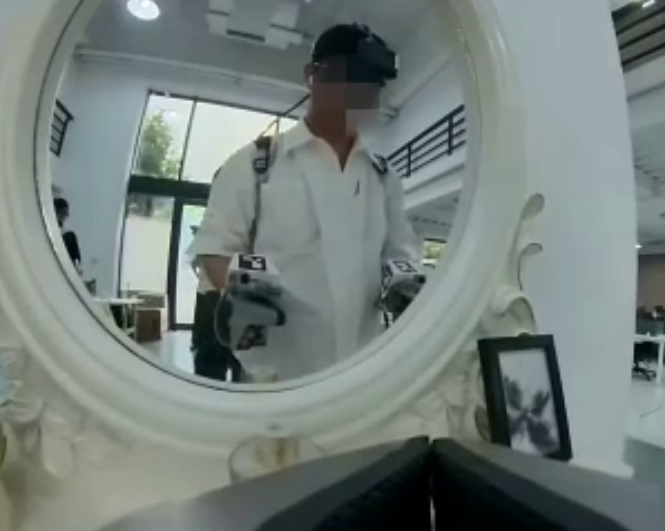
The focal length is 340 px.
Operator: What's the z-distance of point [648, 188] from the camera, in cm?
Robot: 262.4 cm
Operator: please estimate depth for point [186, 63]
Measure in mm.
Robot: 307 mm
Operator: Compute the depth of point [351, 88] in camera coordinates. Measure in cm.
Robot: 35.1 cm
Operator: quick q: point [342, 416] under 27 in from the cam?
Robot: Yes
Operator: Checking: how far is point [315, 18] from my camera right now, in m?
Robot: 0.343 m
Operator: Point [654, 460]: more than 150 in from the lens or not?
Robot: No
